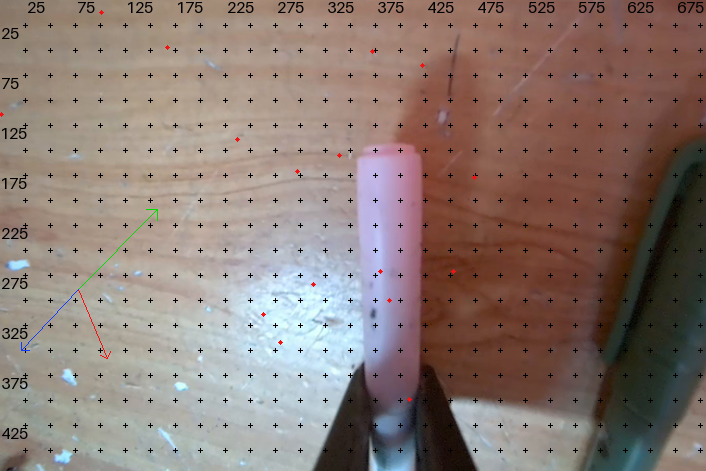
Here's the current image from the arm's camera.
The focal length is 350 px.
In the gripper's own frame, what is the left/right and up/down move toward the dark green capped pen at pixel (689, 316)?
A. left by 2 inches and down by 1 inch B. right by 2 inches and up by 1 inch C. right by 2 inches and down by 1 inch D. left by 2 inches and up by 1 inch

B

